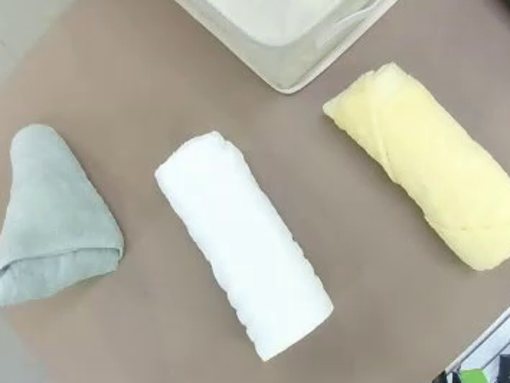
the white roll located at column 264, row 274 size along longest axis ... 206 mm.
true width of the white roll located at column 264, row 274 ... 79 mm.
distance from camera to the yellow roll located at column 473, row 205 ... 443 mm.
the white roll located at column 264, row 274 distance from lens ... 470 mm.
